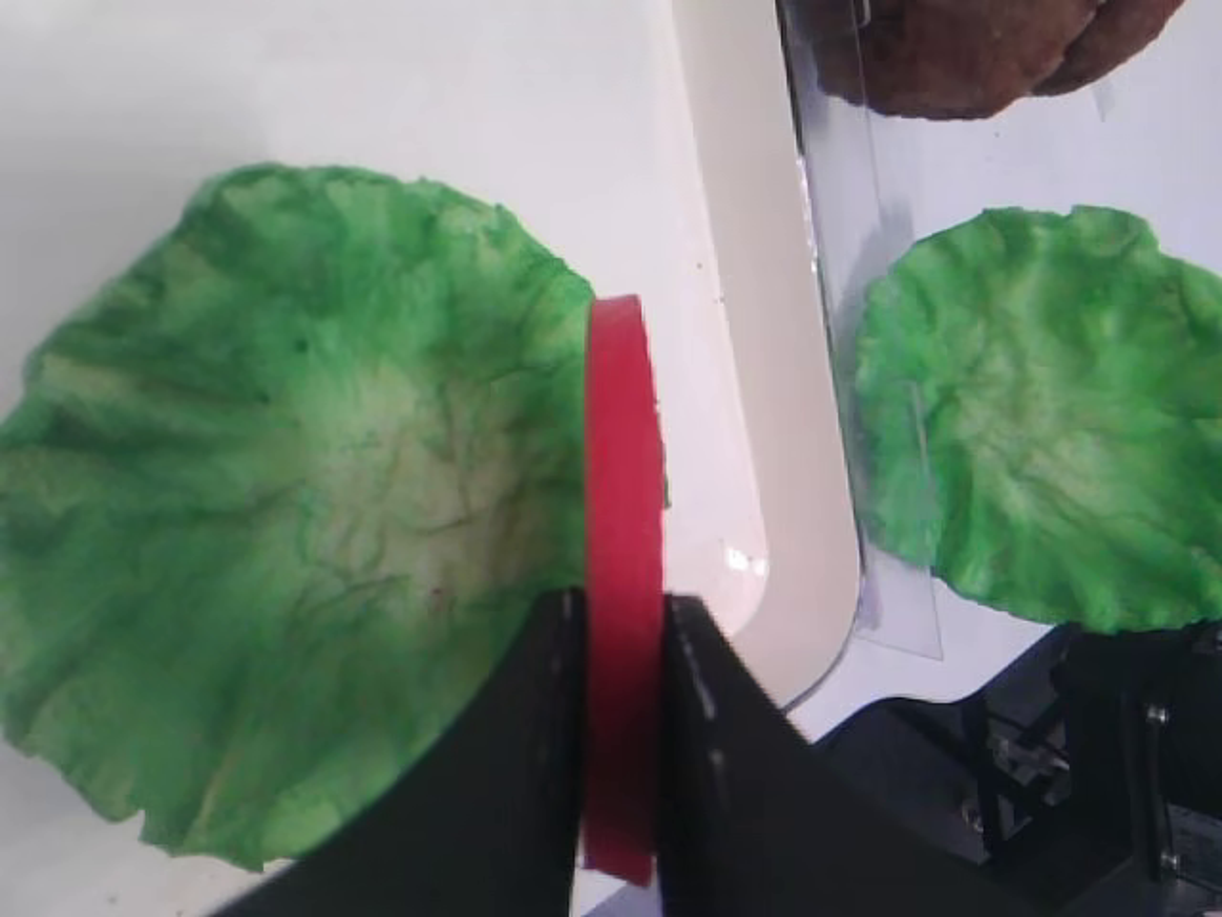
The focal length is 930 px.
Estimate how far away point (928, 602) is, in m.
0.26
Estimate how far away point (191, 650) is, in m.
0.14
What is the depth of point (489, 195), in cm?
19.3
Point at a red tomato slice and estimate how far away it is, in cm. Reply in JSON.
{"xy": [621, 440], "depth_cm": 10.6}
